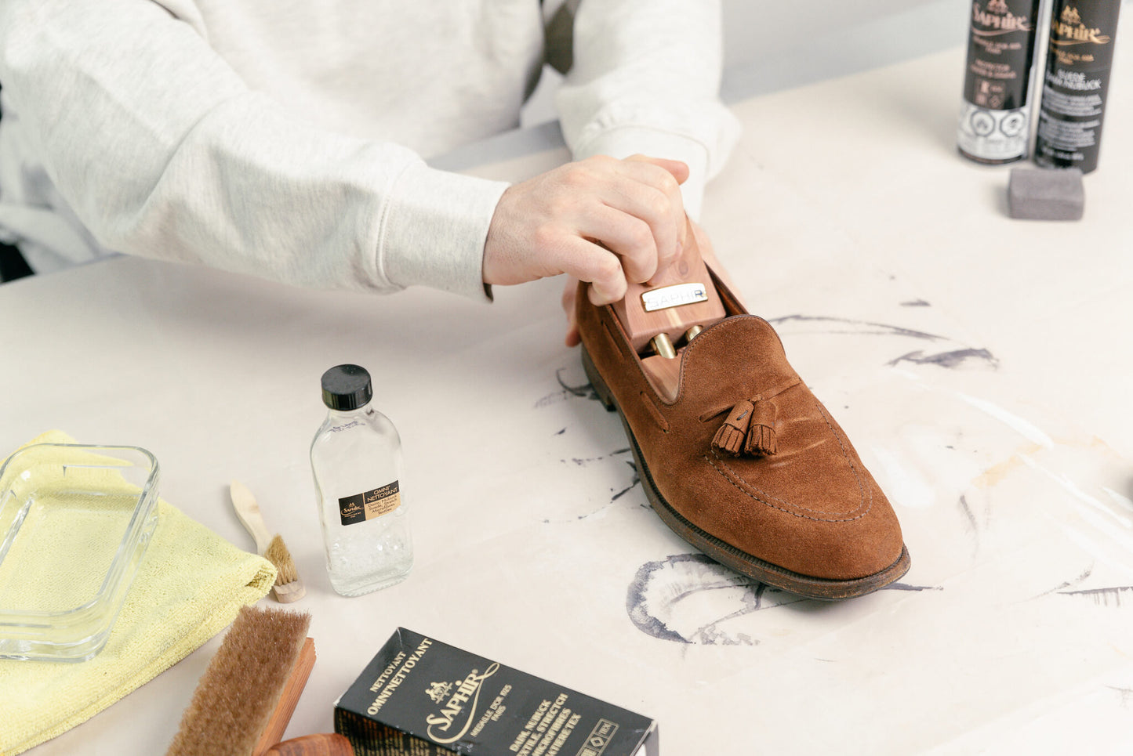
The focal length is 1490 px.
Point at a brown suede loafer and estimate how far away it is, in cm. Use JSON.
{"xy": [746, 457], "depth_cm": 85.3}
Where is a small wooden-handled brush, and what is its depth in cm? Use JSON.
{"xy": [267, 544], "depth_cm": 87.4}
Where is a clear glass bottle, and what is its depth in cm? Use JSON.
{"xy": [358, 486], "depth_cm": 83.9}
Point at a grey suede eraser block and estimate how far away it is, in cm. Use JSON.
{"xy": [1046, 193], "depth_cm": 108.6}
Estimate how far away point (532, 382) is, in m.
0.995
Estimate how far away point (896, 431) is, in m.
0.927
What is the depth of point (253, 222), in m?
0.966
